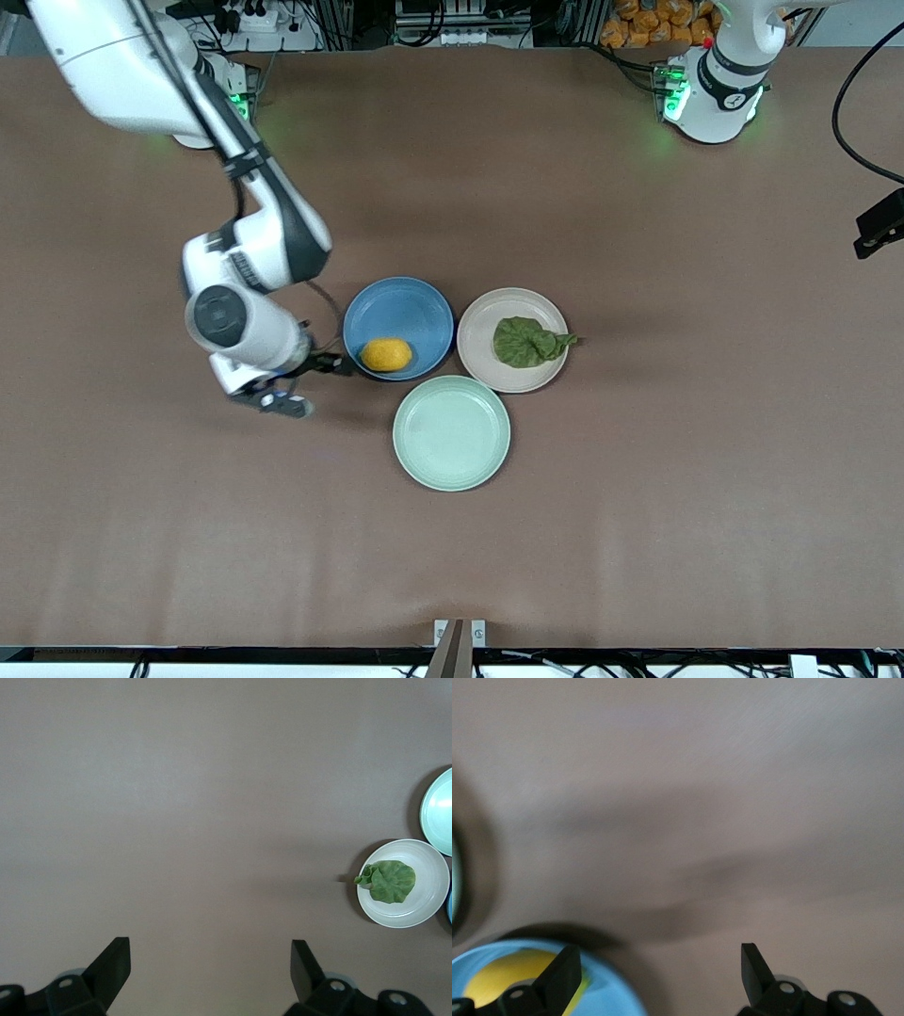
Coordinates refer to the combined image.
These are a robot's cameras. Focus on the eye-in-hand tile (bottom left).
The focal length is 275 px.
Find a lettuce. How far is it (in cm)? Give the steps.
Position in the image: (387, 881)
Edges: (372, 897), (403, 863)
Size in pixels = √((403 - 372)² + (897 - 863)²) = 46 px
True size ≈ 9.9 cm
Depth = focal length × true size / size in pixels = 275 × 9.9 / 46 = 59.2 cm
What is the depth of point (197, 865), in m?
0.601
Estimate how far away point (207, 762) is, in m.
0.568
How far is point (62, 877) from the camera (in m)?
0.605
